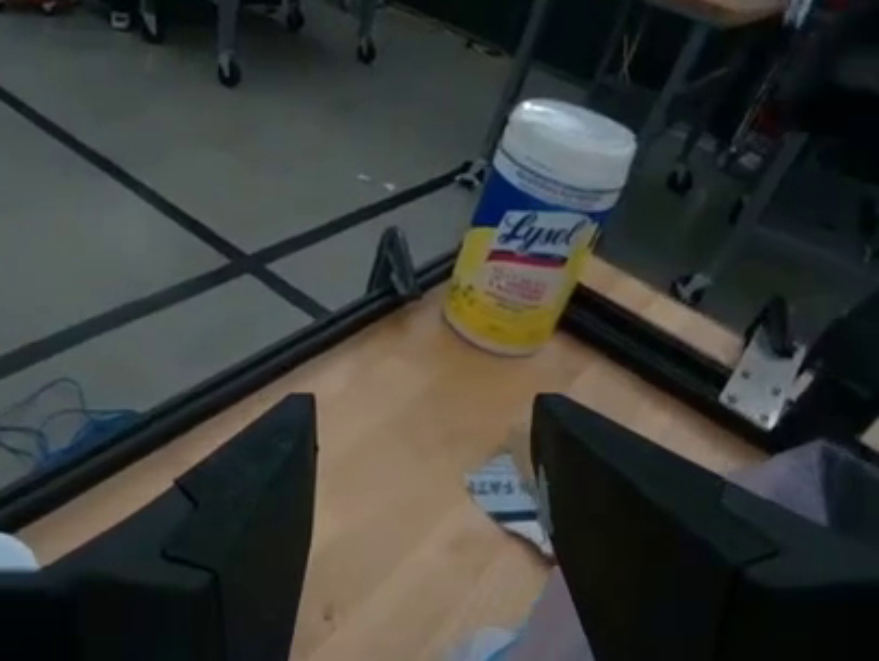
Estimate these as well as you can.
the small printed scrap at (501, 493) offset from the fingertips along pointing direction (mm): 336
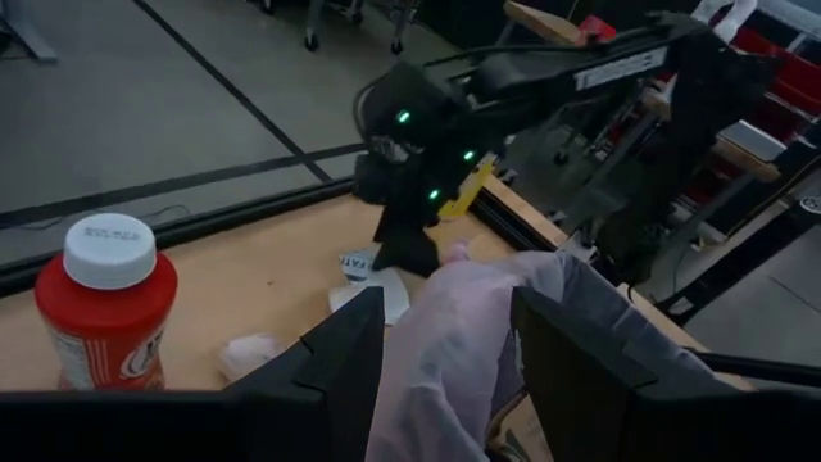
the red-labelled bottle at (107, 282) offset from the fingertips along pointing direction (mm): 96
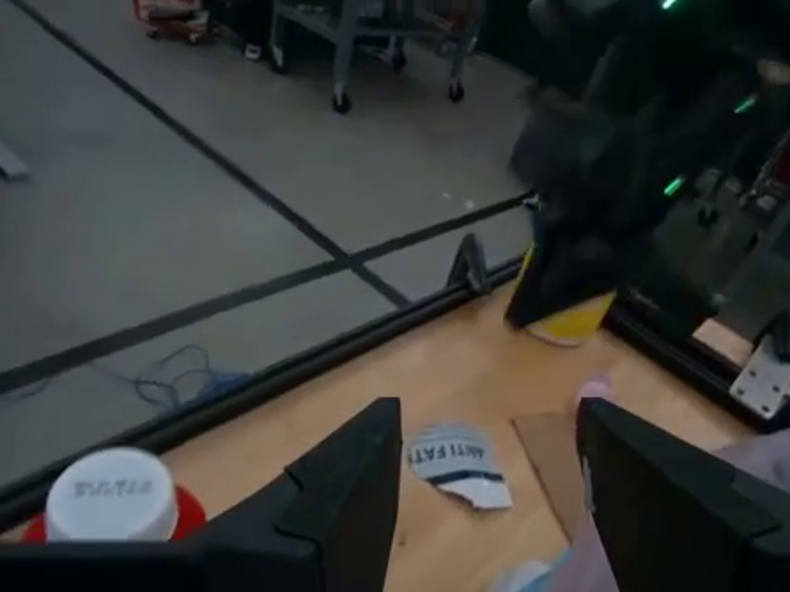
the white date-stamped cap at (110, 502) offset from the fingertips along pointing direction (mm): 65
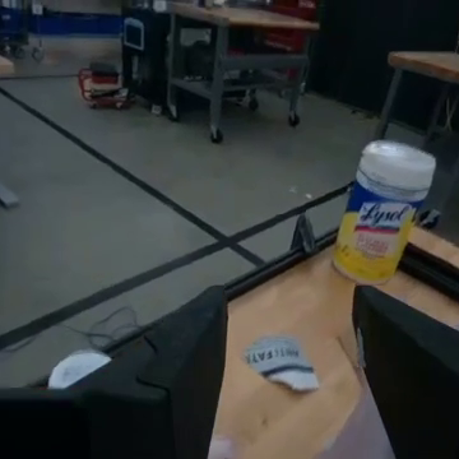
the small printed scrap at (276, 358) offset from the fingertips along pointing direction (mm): 337
